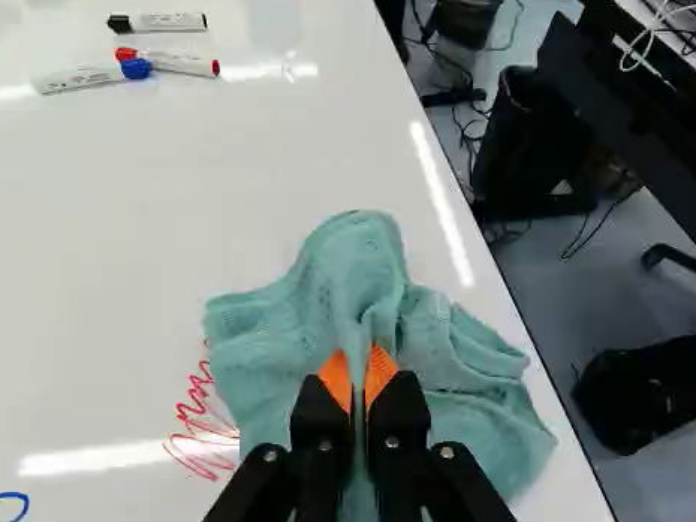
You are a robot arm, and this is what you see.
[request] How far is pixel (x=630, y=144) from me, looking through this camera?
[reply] Depth: 604 mm.
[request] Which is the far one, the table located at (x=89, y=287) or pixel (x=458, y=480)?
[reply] My answer is the table located at (x=89, y=287).
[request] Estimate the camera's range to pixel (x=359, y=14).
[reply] 527 mm, roughly.
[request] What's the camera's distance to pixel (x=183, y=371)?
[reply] 221 mm from the camera.
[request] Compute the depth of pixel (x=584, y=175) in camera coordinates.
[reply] 1402 mm or so.
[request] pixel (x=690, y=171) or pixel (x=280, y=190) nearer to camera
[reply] Closer: pixel (x=280, y=190)
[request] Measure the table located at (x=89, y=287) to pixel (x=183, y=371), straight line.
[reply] Estimated: 101 mm.
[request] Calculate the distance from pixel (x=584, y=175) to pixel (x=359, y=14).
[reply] Somewhere around 1254 mm.
